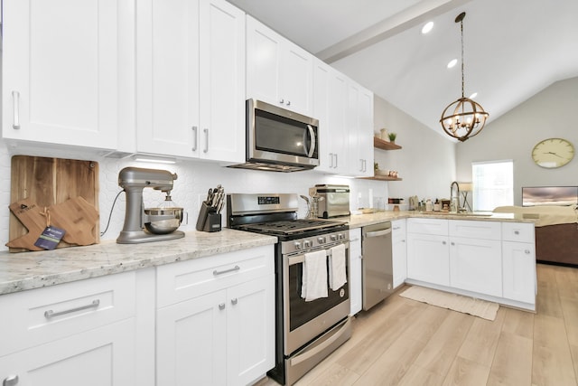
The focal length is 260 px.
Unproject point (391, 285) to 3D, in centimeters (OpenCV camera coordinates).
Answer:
(114, 103, 289)

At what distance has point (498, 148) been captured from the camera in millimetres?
7402

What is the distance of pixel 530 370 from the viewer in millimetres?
1771

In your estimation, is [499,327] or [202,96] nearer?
[202,96]

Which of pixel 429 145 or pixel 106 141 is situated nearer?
pixel 106 141

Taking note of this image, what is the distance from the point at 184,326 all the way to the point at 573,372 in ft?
8.22

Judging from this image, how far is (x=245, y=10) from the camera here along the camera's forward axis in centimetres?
231

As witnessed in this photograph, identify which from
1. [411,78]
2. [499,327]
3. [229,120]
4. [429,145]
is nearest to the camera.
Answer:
[229,120]

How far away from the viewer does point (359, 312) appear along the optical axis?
8.55ft

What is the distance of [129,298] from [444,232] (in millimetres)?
3249

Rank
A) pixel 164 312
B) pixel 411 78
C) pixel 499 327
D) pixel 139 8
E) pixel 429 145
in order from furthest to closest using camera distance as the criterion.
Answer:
pixel 429 145
pixel 411 78
pixel 499 327
pixel 139 8
pixel 164 312

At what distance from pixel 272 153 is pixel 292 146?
0.77ft

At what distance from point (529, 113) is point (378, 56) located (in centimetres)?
654

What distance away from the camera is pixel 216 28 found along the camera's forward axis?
1.70 m

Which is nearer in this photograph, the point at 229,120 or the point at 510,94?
the point at 229,120

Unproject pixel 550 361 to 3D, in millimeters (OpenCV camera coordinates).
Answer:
(1876, 1205, 1862)

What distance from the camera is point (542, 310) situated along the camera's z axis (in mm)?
2650

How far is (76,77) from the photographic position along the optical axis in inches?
47.2

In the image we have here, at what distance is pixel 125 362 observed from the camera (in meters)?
1.04

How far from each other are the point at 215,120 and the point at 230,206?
68cm

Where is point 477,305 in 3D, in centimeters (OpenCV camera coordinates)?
(202, 121, 278)

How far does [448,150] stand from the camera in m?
7.30

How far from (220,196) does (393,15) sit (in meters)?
2.43
